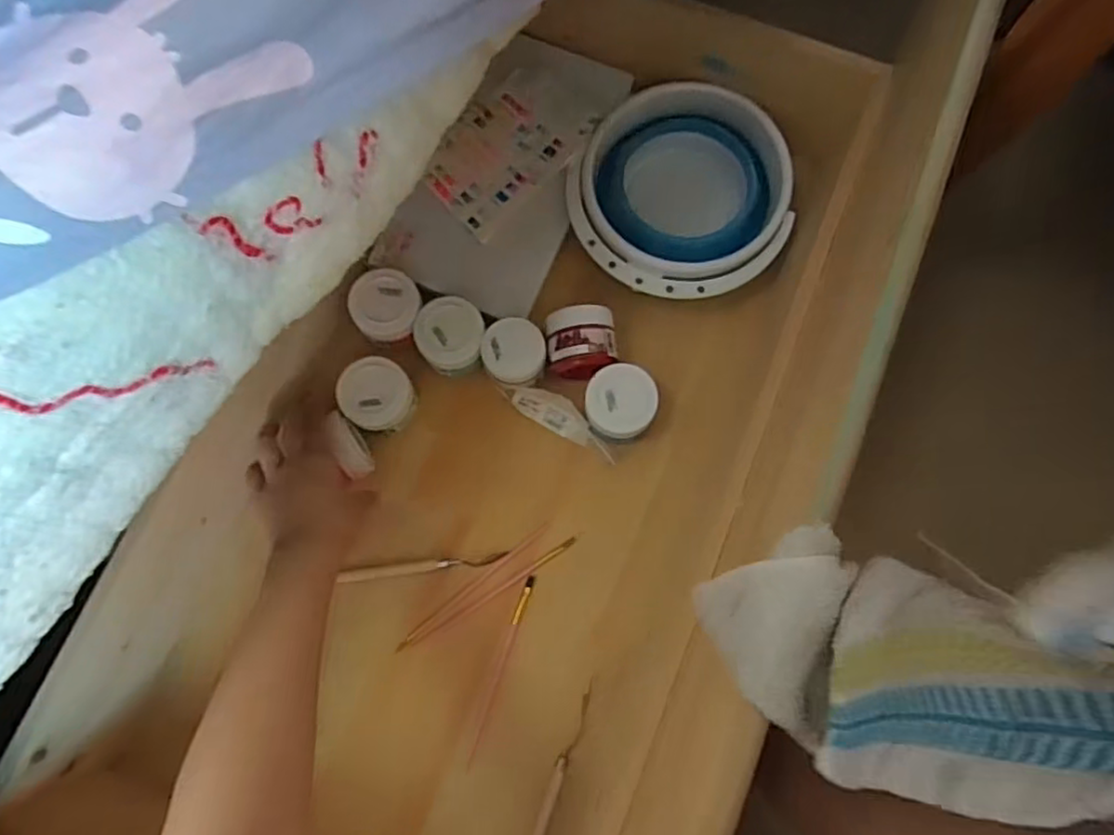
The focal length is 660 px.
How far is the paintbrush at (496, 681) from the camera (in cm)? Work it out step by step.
Edges: (532, 574), (467, 760)
True size across the line of sight ≈ 17.2 cm
Apparent size = √((532 − 467)² + (760 − 574)²) = 197 px
Distance from the camera = focal length × true size ÷ apparent size = 660 × 17.2 ÷ 197 = 57.6 cm
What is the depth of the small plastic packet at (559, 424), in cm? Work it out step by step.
Edges: (498, 385), (607, 445)
True size across the line of sight ≈ 11.5 cm
Apparent size = √((607 − 498)² + (445 − 385)²) = 124 px
Distance from the camera = focal length × true size ÷ apparent size = 660 × 11.5 ÷ 124 = 61.2 cm
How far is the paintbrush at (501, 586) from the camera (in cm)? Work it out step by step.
Edges: (396, 651), (576, 535)
True size across the line of sight ≈ 19.1 cm
Apparent size = √((576 − 396)² + (651 − 535)²) = 214 px
Distance from the camera = focal length × true size ÷ apparent size = 660 × 19.1 ÷ 214 = 58.9 cm
